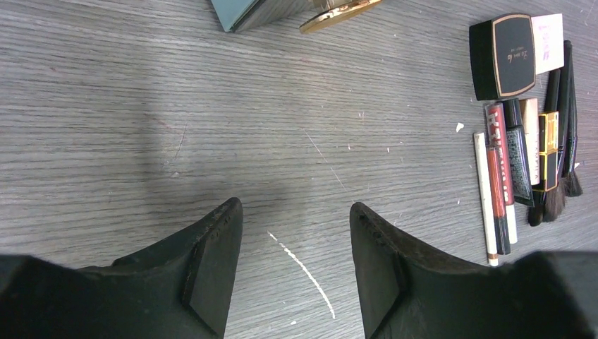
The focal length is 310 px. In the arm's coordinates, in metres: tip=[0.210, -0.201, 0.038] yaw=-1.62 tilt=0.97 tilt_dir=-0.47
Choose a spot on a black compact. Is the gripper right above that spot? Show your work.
Black compact: pixel (501, 37)
Going straight down, the gripper lands at: (271, 202)
Error right in the picture ≈ 0.187 m
Error up in the picture ≈ 0.122 m
Picture right, in the arm's axes = (cos(yaw), sin(yaw)) = (cos(-1.62), sin(-1.62)) = (-0.049, -0.999)
Picture up, in the arm's axes = (-sin(yaw), cos(yaw)) = (0.999, -0.049)
Move = error right × picture right + error up × picture up = 0.187 × (-0.049, -0.999) + 0.122 × (0.999, -0.049) = (0.113, -0.193) m
Target = tip + move = (0.210, -0.201) + (0.113, -0.193) = (0.323, -0.394) m
Length of the move = √(0.113² + (-0.193)²) = 0.224 m
Lined up (within 0.02 m)? 0.224 ≥ 0.02, so no
